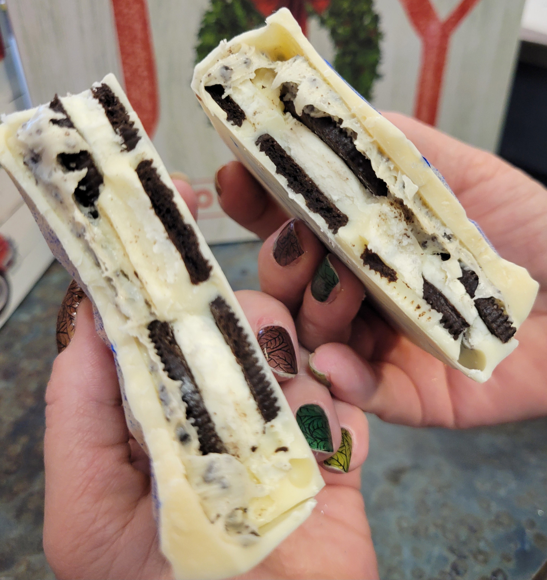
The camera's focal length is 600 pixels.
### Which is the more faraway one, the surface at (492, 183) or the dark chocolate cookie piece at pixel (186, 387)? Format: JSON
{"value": "surface at (492, 183)"}

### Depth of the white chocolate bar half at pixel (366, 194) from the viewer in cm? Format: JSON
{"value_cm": 20}

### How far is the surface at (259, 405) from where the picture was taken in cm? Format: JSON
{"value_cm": 18}

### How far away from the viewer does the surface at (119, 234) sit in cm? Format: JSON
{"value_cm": 18}

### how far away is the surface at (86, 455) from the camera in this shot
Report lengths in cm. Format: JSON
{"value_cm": 19}

